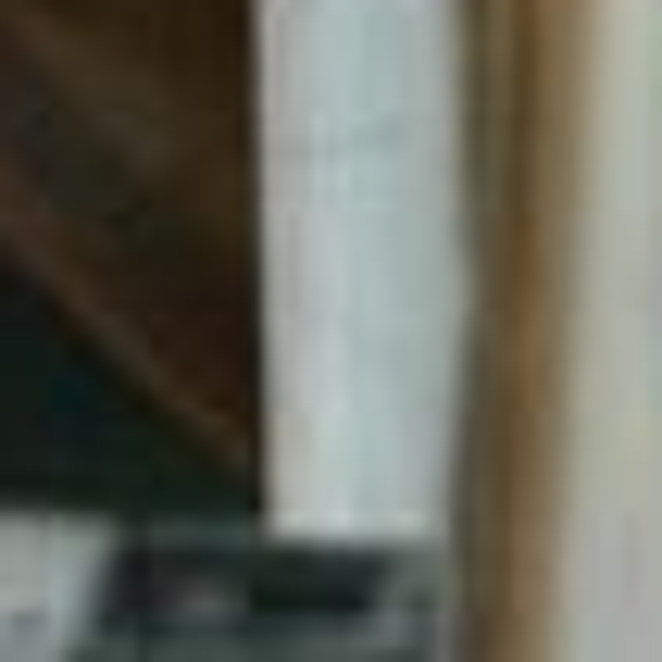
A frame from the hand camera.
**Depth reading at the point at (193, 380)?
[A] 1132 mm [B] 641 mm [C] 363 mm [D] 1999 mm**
[C] 363 mm

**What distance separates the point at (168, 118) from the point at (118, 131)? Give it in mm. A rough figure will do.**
10 mm

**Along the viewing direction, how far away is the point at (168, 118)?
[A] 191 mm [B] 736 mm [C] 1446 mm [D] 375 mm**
[D] 375 mm

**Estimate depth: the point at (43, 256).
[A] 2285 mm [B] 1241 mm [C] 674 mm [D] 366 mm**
[D] 366 mm

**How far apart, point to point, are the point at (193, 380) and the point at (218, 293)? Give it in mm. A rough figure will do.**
18 mm

